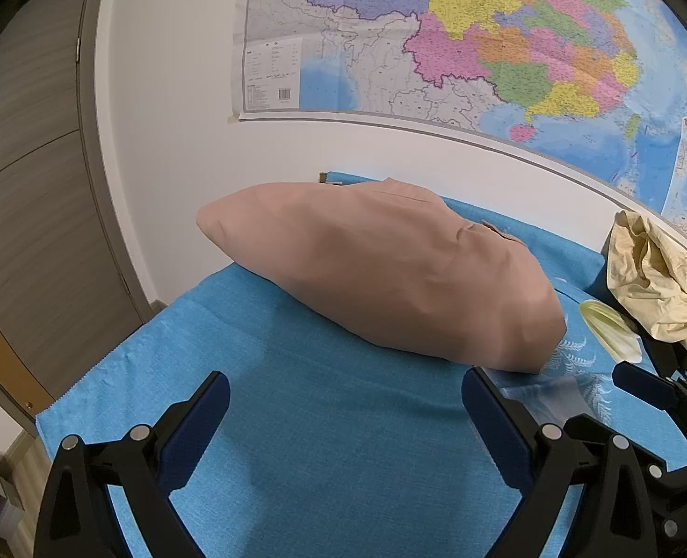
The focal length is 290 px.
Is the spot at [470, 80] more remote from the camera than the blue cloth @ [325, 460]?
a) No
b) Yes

b) Yes

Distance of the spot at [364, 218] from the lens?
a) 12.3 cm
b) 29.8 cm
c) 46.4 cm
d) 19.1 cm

b) 29.8 cm

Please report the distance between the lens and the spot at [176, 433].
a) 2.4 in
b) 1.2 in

a) 2.4 in

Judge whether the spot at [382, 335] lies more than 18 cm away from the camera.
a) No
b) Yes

b) Yes

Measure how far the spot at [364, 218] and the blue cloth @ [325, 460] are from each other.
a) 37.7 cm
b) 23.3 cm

b) 23.3 cm

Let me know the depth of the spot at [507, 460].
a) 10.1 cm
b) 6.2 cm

b) 6.2 cm

